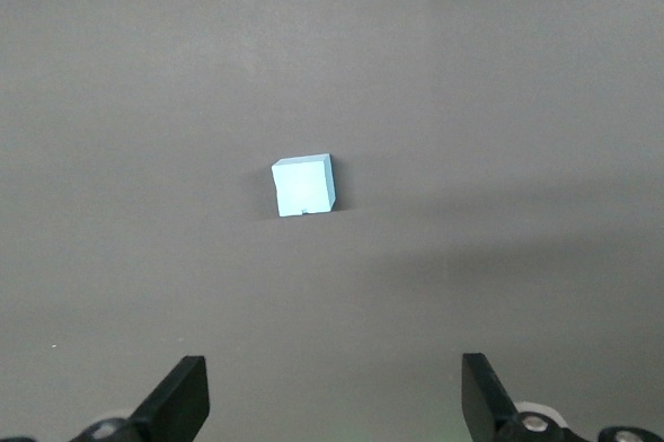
- How much should the claw move across and up or down to aim at the blue block at [304, 178] (inches)?
= left by 2.2; up by 3.0
